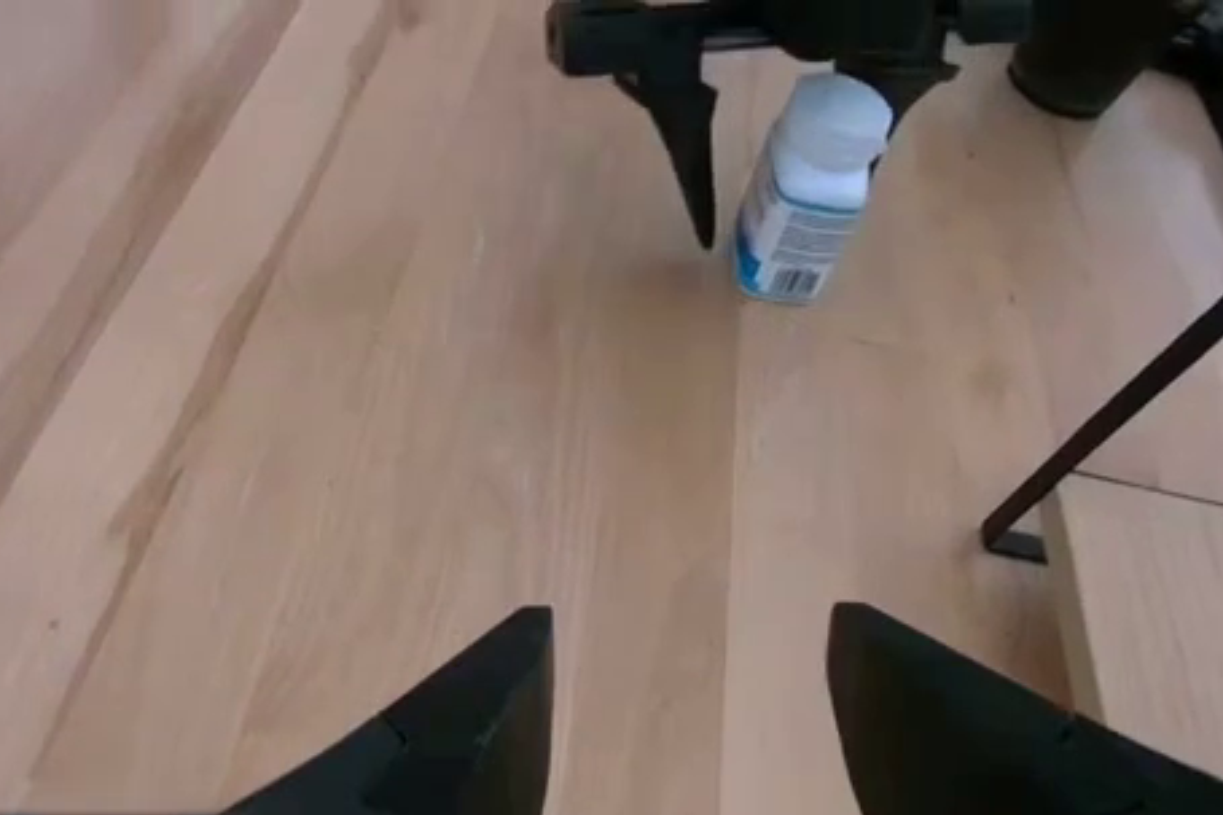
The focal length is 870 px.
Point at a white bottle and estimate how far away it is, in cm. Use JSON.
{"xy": [802, 205], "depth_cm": 34.0}
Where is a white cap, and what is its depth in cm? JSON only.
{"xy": [837, 117], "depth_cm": 32.1}
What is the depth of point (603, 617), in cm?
28.6
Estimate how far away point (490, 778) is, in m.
0.072
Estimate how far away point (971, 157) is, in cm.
47.3
